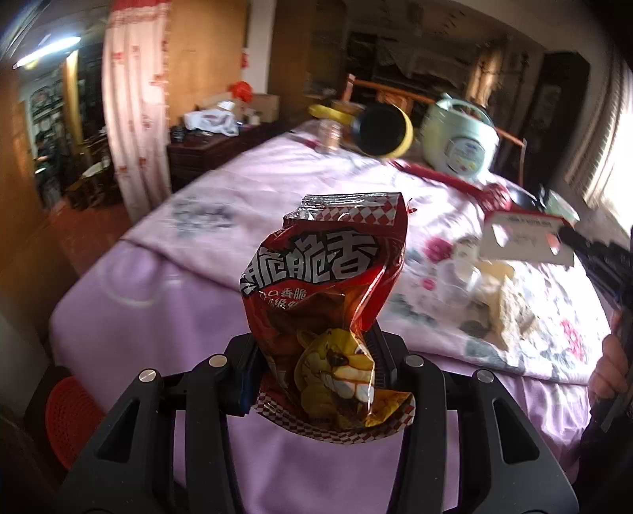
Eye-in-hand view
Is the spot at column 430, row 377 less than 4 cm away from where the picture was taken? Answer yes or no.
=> No
